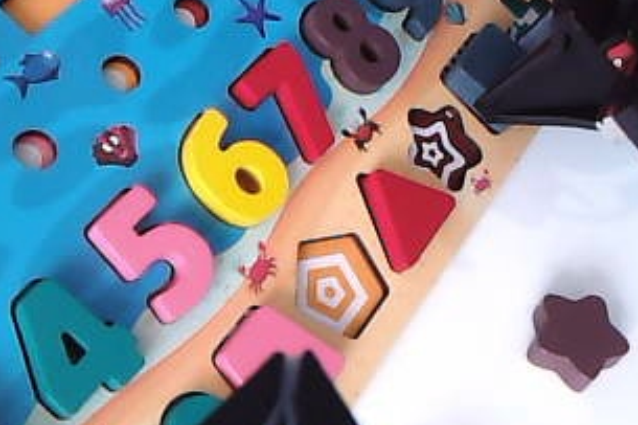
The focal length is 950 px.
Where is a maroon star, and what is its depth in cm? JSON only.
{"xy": [580, 342], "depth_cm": 32.6}
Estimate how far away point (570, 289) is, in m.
0.348
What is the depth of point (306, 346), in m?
0.300
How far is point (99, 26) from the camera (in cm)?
30.0
